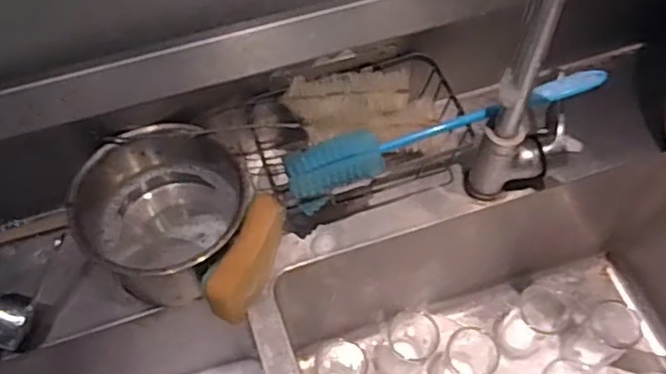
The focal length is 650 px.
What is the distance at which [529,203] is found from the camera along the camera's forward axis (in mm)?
882

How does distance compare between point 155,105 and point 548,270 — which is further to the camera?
point 548,270

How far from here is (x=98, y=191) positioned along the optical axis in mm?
604

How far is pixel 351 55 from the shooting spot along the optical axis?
63.8 centimetres

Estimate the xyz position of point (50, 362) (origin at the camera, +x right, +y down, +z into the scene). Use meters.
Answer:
(-0.325, 0.203, 0.747)

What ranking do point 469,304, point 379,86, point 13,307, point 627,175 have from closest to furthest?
1. point 13,307
2. point 379,86
3. point 627,175
4. point 469,304

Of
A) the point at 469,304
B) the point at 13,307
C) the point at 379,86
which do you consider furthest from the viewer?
the point at 469,304

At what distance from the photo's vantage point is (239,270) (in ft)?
1.88

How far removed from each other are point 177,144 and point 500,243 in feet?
1.57

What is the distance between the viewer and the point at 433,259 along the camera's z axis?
0.86m

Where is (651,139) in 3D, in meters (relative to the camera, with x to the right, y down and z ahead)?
(0.367, -0.055, 0.748)

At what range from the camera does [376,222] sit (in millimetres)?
684

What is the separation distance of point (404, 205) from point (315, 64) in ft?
0.59

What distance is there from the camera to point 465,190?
0.70 meters

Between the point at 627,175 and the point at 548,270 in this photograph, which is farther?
the point at 548,270

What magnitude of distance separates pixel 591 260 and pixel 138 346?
658 mm

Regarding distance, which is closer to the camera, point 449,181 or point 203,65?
point 449,181

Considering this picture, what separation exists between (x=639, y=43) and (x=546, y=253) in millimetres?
310

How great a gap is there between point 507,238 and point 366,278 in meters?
0.22

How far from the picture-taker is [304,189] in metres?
0.60

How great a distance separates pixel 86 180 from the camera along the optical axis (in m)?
0.59

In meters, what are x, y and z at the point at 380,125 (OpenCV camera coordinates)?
(0.048, -0.062, 0.656)

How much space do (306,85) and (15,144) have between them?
1.162 feet
